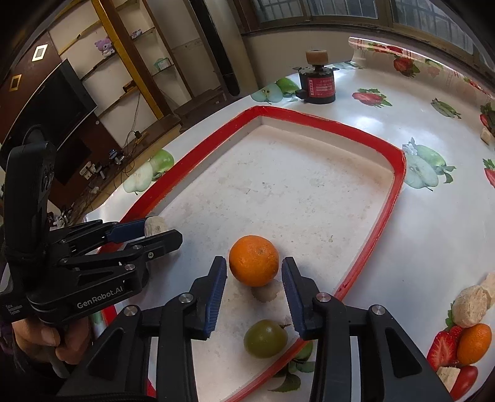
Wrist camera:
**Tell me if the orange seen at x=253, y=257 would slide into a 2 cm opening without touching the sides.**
no

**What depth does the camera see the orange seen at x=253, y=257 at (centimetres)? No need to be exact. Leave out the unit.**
12

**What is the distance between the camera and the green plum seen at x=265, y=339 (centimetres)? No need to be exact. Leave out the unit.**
9

